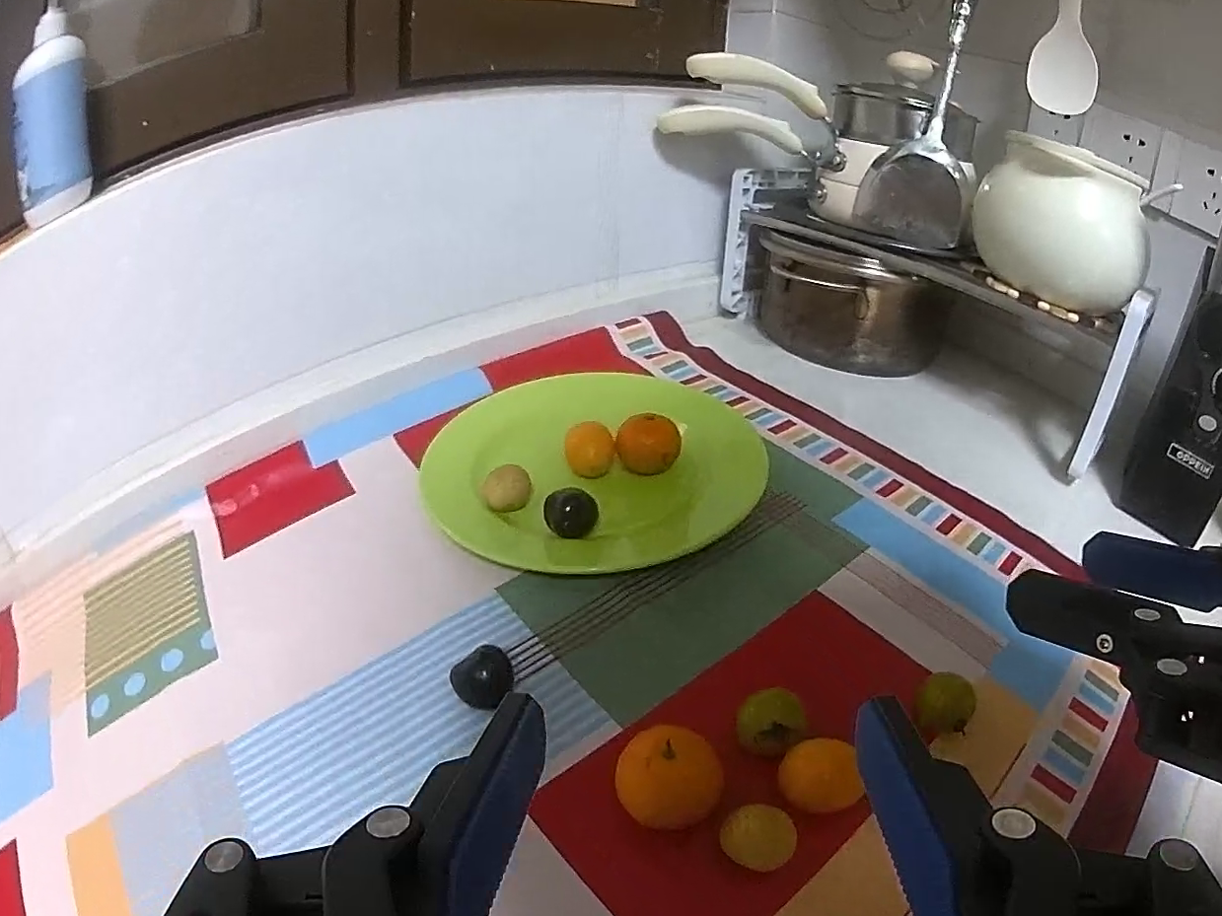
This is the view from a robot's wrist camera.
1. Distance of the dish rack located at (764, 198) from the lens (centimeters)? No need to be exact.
I'd say 54 centimeters.
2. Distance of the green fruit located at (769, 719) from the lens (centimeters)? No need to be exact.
I'd say 23 centimeters.
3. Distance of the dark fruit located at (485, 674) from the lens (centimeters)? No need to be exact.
I'd say 24 centimeters.
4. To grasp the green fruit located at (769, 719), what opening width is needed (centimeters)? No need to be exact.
Approximately 3 centimeters.
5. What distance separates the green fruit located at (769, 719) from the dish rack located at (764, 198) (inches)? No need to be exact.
Somewhere around 21 inches.
